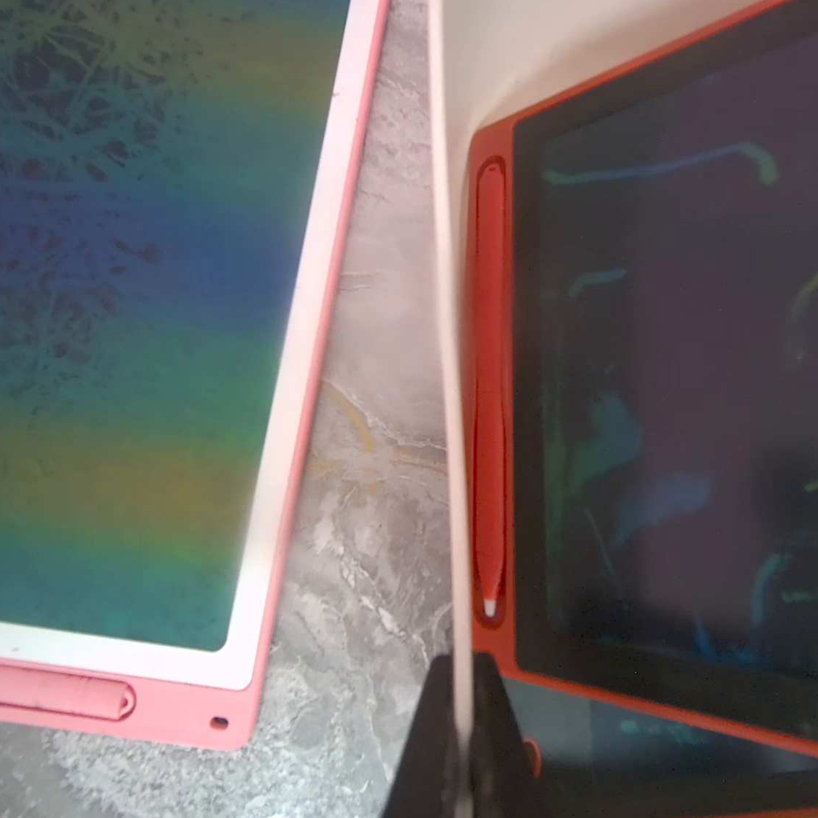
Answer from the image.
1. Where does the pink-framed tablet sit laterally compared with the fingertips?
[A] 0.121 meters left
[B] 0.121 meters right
A
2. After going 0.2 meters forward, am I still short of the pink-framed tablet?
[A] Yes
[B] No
B
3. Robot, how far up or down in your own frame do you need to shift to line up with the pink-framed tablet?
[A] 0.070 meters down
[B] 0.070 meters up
B
